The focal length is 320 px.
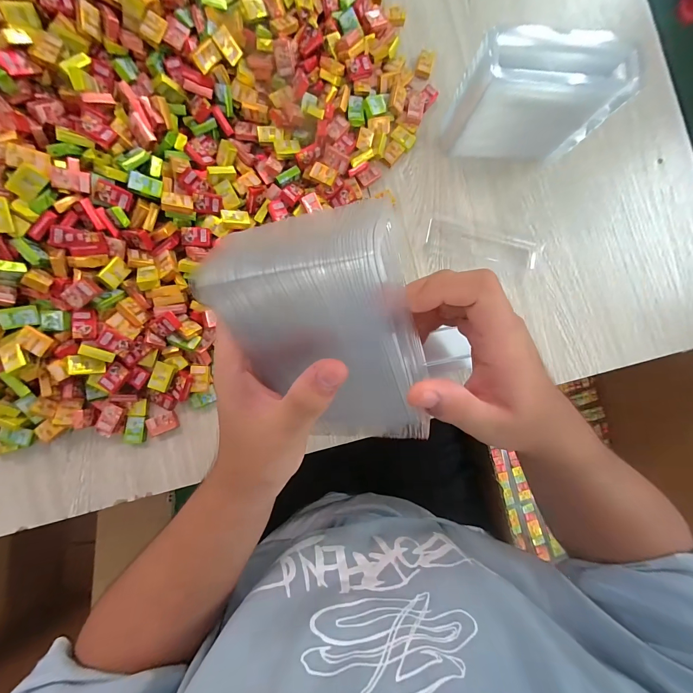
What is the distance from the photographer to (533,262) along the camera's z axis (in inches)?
14.53

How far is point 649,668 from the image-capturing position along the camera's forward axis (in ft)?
0.609

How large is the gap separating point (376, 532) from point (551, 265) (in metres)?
0.354

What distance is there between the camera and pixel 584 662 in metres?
0.195

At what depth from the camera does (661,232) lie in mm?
397

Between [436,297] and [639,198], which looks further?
[639,198]

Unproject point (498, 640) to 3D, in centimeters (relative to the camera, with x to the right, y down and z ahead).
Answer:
(9.8, 19.0, 20.7)

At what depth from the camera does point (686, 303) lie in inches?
15.51

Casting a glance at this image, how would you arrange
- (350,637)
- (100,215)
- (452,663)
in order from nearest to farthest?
(452,663) → (350,637) → (100,215)

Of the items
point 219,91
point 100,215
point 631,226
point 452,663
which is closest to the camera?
point 452,663

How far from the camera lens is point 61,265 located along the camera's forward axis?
0.268m

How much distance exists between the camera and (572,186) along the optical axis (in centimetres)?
38.4

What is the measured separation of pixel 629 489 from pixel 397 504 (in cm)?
24.8

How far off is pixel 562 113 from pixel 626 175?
146 millimetres

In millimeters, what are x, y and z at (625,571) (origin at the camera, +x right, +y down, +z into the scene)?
(226, 182, 260)

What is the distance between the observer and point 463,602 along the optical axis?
0.238m

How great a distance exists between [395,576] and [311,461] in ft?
0.781

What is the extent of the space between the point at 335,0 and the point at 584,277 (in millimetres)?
407

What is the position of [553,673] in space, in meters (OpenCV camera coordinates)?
(0.119, 0.188, 0.185)

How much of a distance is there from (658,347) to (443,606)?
1.262 ft

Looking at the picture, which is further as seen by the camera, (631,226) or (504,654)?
(631,226)

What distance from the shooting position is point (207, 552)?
23.0 centimetres
